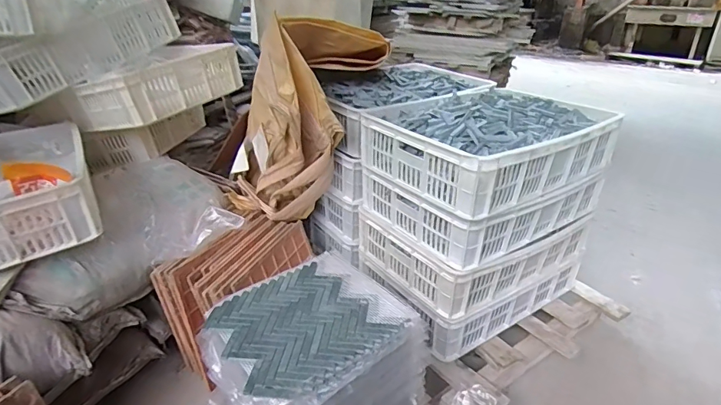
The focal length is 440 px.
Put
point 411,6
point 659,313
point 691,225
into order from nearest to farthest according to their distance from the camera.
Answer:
point 659,313 < point 691,225 < point 411,6

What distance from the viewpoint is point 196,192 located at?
1209mm

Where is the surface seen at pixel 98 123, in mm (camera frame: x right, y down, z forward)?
(-645, -194, 1116)

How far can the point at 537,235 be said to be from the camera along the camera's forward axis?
1.16 meters

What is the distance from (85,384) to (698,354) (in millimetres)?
1653

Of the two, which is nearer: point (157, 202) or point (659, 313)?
point (157, 202)

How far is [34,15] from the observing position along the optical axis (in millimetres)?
892

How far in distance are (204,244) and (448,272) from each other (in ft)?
1.97

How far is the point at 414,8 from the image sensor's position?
7.809 feet

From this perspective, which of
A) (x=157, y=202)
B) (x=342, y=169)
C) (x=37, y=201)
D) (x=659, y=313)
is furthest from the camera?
(x=659, y=313)

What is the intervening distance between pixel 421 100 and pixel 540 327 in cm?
75.0

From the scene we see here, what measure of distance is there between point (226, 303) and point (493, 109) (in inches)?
30.46

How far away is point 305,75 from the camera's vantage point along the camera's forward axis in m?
1.07

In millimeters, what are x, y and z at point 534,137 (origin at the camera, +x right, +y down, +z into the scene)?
(397, -148, 1004)

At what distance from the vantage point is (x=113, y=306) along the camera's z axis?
3.283ft

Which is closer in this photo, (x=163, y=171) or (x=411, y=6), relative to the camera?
(x=163, y=171)

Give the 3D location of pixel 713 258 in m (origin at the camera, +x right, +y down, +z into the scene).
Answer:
(1.468, 0.234, 1.803)

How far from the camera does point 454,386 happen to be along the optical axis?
1123 mm

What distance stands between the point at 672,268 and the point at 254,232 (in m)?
1.62

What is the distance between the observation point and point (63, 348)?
85.7 centimetres

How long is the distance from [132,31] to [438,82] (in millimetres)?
870

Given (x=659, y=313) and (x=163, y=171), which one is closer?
(x=163, y=171)

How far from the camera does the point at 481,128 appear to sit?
101.8 centimetres
